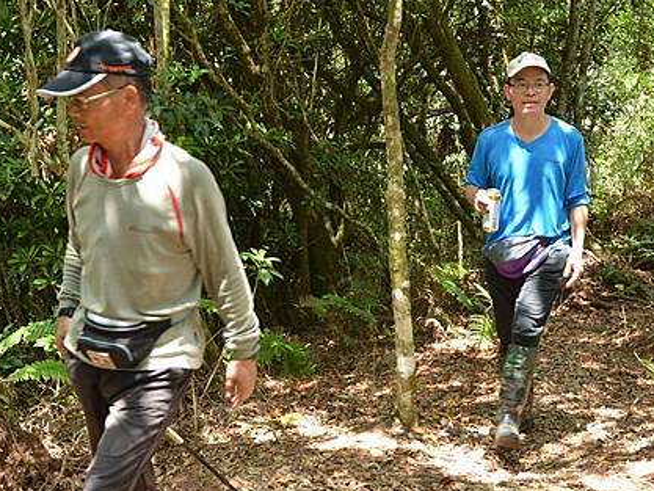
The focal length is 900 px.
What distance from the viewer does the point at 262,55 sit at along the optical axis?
757 centimetres

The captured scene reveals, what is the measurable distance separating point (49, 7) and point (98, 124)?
139 inches

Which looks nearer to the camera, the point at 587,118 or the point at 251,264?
the point at 251,264

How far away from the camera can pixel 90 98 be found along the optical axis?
316 centimetres

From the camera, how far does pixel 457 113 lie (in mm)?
9798

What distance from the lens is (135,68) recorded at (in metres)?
3.19

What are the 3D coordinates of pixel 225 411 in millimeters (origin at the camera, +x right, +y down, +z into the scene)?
(-687, 1119, 6026)

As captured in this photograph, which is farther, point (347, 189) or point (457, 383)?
point (347, 189)

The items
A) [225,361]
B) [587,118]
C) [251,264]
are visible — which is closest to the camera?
[225,361]

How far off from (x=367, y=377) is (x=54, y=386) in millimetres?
2375

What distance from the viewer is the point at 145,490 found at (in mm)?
3645

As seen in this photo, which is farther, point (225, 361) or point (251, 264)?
point (251, 264)

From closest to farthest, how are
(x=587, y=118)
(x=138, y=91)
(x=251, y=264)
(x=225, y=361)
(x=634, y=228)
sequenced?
(x=138, y=91), (x=225, y=361), (x=251, y=264), (x=634, y=228), (x=587, y=118)

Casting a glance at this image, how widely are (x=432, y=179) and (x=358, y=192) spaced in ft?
4.06

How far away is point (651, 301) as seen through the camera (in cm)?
833

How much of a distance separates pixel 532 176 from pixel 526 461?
5.32ft

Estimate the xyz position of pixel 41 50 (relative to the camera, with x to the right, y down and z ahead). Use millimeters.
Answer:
(-2117, -1443, 6567)

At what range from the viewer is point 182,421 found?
232 inches

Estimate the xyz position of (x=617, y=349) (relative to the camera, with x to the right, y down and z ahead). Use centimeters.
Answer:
(236, 84, 737)

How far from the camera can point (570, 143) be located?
509 cm

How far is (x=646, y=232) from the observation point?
32.0ft

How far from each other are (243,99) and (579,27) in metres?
4.48

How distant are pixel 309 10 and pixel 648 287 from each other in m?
4.22
